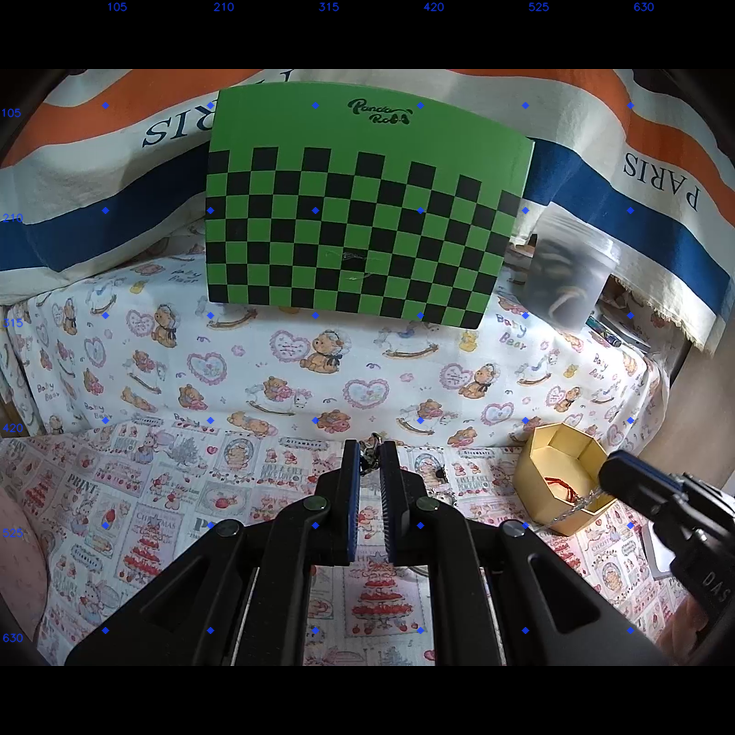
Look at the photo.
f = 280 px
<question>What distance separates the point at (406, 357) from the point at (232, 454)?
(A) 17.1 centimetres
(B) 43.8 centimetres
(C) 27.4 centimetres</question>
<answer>(A) 17.1 centimetres</answer>
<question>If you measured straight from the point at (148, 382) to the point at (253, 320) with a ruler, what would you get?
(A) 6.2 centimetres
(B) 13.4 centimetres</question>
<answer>(B) 13.4 centimetres</answer>
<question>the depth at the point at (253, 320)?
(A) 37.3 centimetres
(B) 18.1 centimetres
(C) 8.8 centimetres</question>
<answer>(B) 18.1 centimetres</answer>
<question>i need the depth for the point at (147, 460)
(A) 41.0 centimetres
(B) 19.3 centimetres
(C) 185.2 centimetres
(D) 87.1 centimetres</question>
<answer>(B) 19.3 centimetres</answer>
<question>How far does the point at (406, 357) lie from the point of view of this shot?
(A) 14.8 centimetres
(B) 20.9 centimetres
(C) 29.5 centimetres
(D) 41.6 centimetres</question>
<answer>(B) 20.9 centimetres</answer>
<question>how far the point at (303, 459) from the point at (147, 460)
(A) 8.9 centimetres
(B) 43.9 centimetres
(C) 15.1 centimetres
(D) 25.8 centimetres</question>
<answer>(C) 15.1 centimetres</answer>
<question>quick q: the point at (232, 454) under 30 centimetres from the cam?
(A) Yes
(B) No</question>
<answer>(A) Yes</answer>
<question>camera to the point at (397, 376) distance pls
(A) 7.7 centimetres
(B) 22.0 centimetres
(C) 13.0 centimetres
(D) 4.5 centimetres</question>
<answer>(B) 22.0 centimetres</answer>
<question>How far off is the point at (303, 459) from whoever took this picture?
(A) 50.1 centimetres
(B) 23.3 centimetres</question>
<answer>(B) 23.3 centimetres</answer>
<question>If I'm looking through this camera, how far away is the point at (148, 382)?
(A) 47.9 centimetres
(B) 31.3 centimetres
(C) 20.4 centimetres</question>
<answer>(C) 20.4 centimetres</answer>
